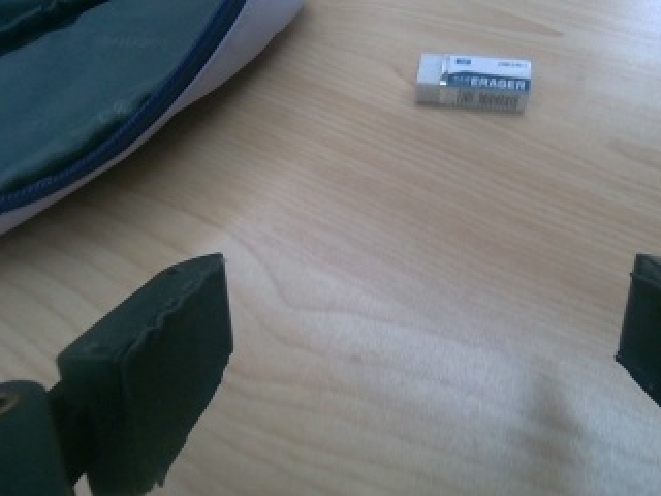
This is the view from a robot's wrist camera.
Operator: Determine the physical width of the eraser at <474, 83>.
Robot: 19 millimeters
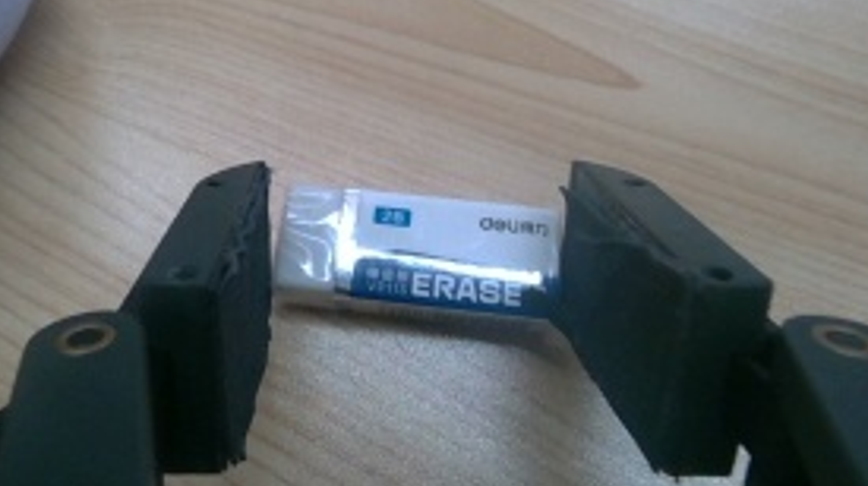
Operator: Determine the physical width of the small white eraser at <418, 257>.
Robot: 15 millimeters
